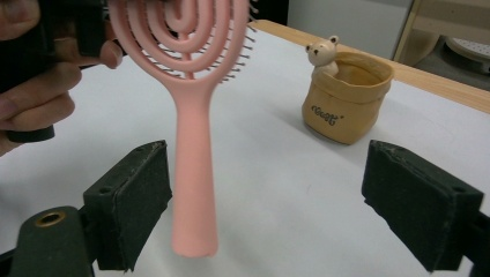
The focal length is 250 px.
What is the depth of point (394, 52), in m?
1.291
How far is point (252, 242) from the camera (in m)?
0.208
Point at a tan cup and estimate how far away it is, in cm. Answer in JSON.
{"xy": [346, 95], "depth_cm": 24.0}
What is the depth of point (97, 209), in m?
0.062
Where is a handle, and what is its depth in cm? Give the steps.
Location: (194, 236)
Edge pixels: (194, 94), (194, 256)
Apparent span = 256 − 94 = 162 px
True span ≈ 9.4 cm
Depth = focal length × true span ÷ apparent span = 250 × 9.4 ÷ 162 = 14.5 cm
